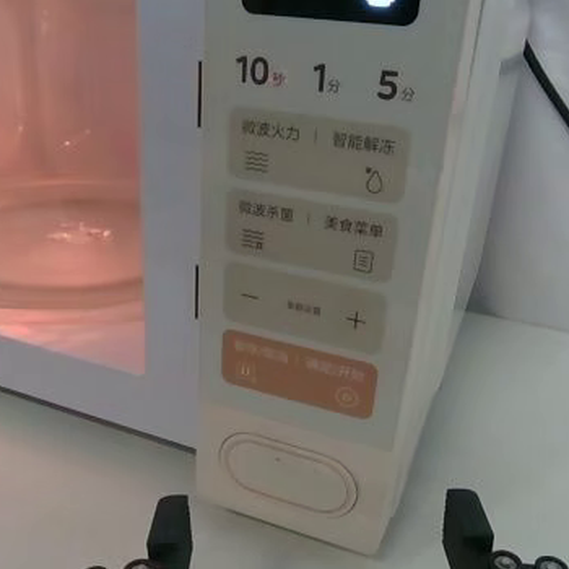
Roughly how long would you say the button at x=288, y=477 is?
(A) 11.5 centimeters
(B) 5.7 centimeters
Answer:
B
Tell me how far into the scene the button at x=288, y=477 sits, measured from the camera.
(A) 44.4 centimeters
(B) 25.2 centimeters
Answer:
B
